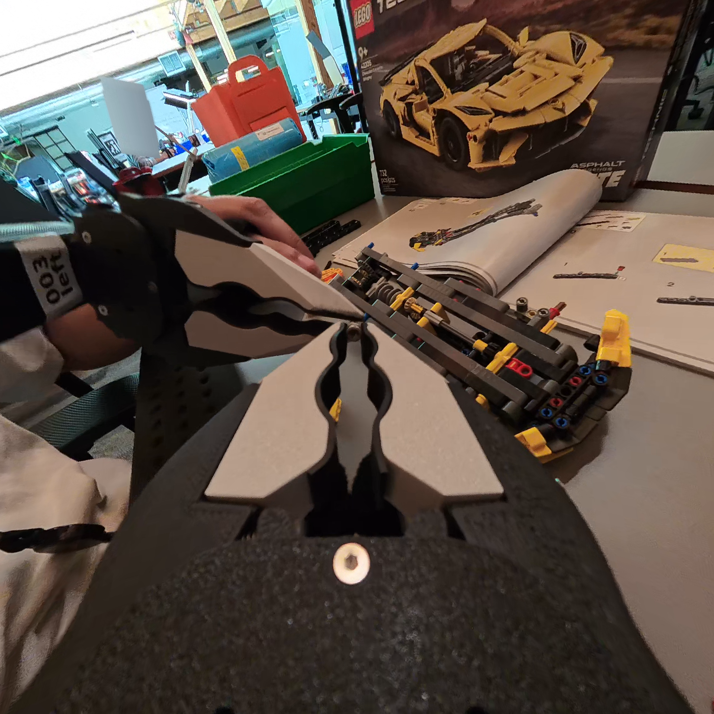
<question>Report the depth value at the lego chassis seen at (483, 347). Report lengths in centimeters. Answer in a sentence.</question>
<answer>Seen from the camera, the lego chassis seen at (483, 347) lies at a depth of 20.1 centimeters.</answer>
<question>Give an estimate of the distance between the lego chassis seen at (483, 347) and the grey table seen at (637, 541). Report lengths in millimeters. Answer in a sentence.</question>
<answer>The vector from the lego chassis seen at (483, 347) to the grey table seen at (637, 541) has a length of 120 millimeters.</answer>
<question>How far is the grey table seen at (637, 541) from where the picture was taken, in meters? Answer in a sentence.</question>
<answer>The grey table seen at (637, 541) lies at roughly 0.141 meters from the camera.</answer>
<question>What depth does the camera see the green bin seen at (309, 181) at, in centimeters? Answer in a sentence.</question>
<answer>In this image, the depth of the green bin seen at (309, 181) is roughly 51.0 centimeters.</answer>
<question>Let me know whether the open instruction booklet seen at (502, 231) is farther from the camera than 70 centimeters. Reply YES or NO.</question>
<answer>NO</answer>
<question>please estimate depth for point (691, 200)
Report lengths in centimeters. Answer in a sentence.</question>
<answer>Seen from the camera, point (691, 200) lies at a depth of 30.5 centimeters.</answer>
